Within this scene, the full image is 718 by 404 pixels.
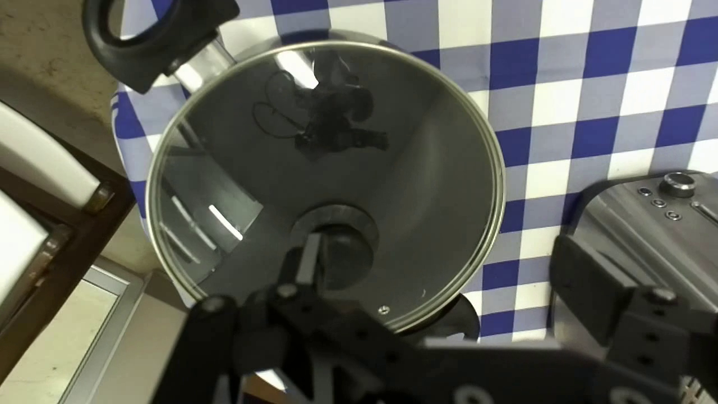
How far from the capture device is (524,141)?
0.405 meters

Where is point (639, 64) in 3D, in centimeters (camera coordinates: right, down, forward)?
(25.6, -12.7, 37.7)

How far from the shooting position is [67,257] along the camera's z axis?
2.084ft

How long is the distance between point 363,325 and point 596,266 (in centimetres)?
8.4

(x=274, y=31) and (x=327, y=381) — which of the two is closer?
(x=327, y=381)

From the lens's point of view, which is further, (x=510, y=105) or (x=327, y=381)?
(x=510, y=105)

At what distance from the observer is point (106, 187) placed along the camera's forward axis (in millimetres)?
719

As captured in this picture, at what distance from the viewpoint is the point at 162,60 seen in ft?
0.776

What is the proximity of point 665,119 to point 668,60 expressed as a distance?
0.060 metres

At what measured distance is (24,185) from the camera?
0.670 metres

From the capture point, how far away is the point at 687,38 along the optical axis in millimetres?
370

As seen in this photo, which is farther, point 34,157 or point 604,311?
point 34,157

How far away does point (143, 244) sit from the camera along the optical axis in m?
1.314

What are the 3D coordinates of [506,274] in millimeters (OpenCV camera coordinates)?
(176, 86, 493)

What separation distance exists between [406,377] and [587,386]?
0.038m

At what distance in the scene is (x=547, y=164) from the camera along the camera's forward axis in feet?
1.380

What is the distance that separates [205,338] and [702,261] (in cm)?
38.0
